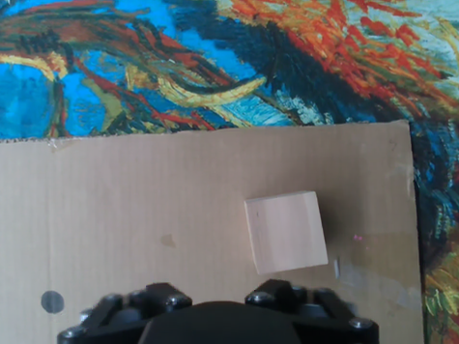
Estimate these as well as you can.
the small tan wooden cube at (x=288, y=245) grasp width: 2.3 inches
